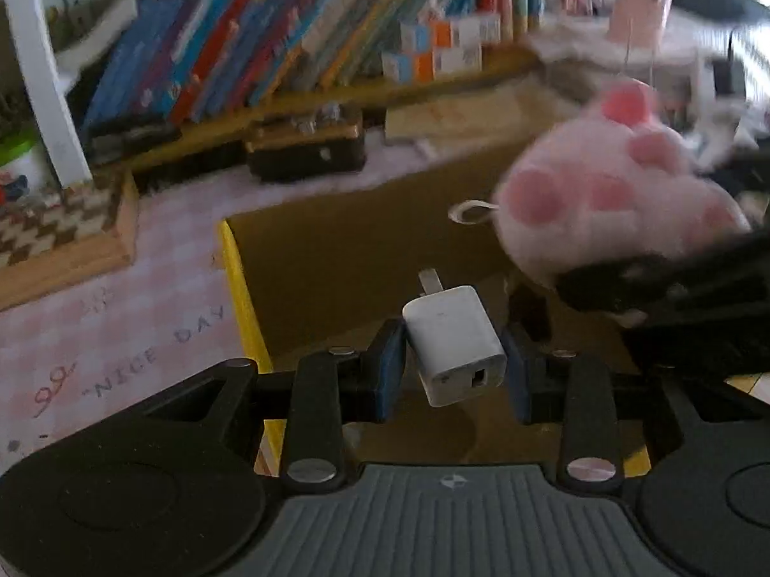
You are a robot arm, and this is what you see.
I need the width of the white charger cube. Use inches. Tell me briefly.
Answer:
It's about 0.9 inches across.
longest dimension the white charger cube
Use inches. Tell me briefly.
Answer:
1.3 inches.
